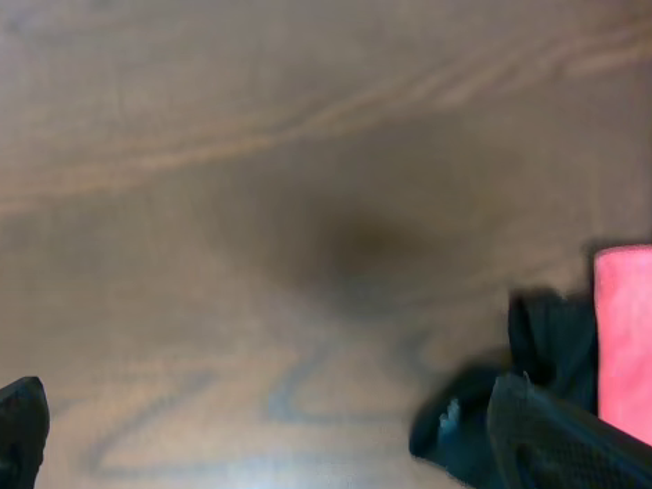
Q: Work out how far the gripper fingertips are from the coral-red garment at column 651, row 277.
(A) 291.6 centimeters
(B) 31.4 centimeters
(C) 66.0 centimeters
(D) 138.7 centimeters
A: (B) 31.4 centimeters
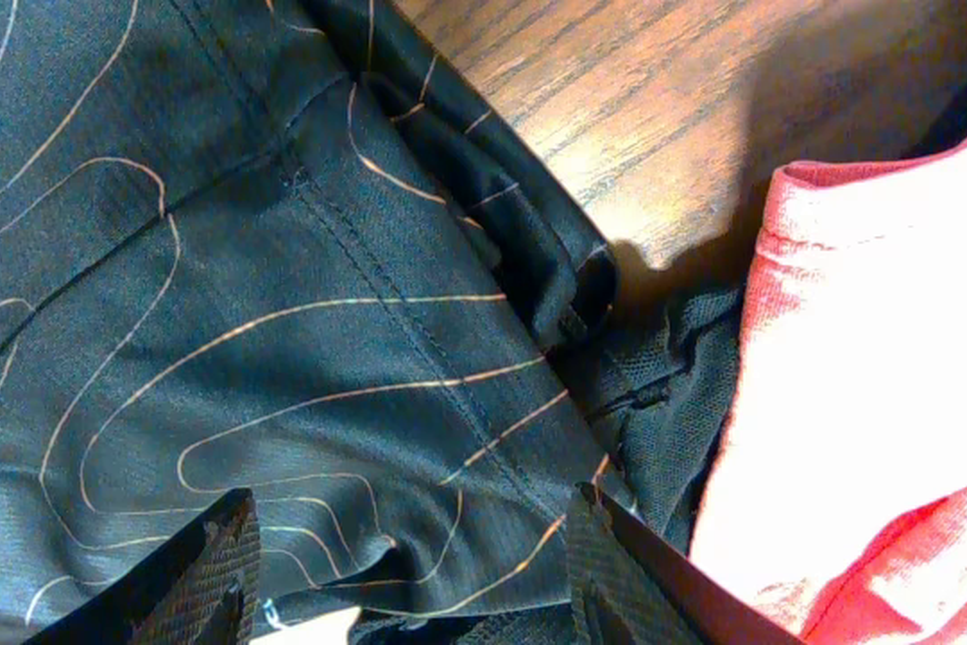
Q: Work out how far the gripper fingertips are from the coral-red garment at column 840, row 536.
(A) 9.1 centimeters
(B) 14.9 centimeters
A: (B) 14.9 centimeters
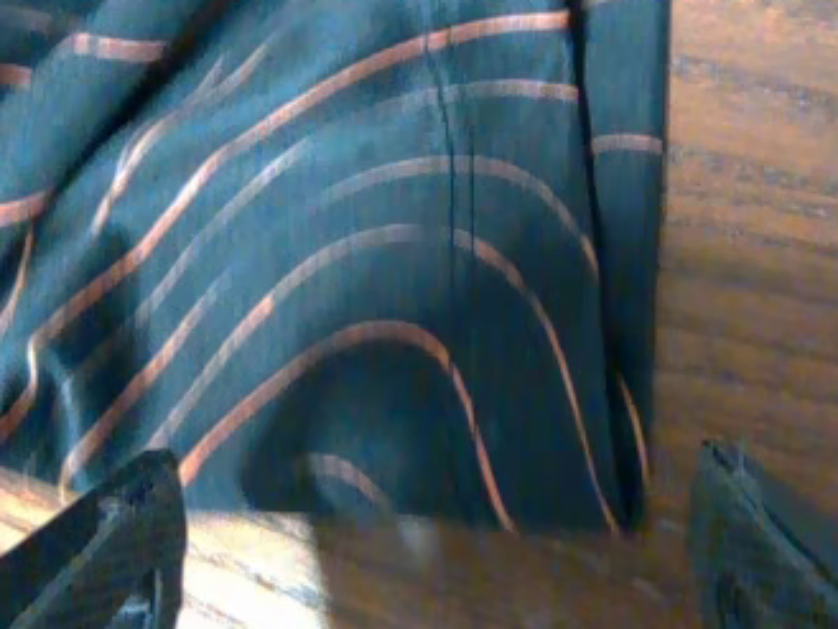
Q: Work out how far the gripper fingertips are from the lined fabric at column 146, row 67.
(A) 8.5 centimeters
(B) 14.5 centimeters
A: (A) 8.5 centimeters
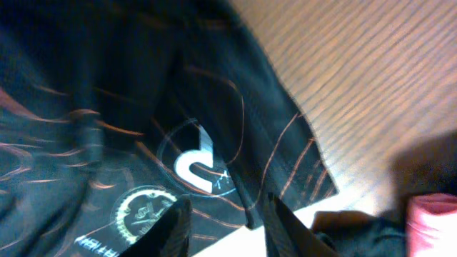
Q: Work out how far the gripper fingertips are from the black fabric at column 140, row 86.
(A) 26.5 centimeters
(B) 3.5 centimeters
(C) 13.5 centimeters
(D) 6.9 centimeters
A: (D) 6.9 centimeters
